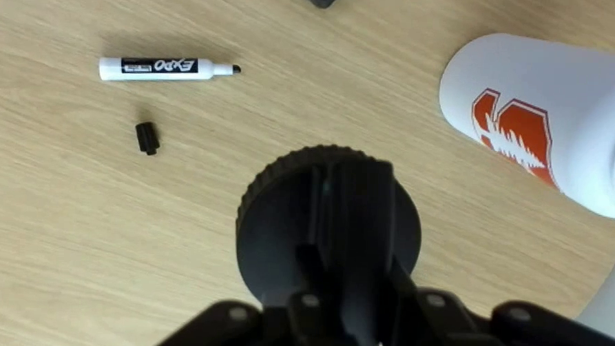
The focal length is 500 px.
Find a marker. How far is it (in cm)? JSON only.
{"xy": [118, 68], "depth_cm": 42.6}
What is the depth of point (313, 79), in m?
0.46
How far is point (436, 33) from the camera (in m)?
0.45
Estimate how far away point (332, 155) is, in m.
0.18
